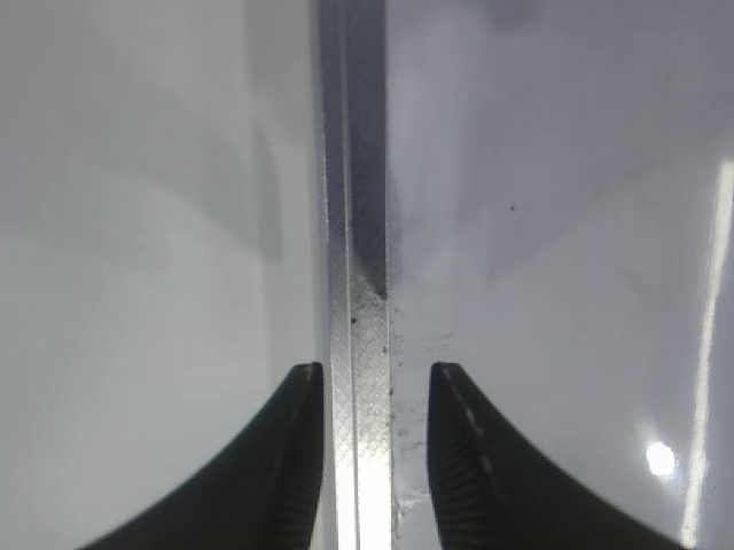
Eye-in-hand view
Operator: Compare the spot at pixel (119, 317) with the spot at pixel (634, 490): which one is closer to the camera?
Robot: the spot at pixel (119, 317)
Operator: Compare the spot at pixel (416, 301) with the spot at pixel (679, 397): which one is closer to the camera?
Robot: the spot at pixel (416, 301)
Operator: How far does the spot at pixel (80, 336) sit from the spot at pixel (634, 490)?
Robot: approx. 17.7 centimetres
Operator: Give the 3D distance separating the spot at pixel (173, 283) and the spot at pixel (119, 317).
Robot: approx. 1.7 centimetres
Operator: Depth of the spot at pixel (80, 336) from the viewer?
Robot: approx. 14.9 centimetres
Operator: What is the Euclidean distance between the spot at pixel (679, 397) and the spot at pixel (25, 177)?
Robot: approx. 19.8 centimetres
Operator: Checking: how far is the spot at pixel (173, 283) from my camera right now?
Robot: approx. 15.0 centimetres
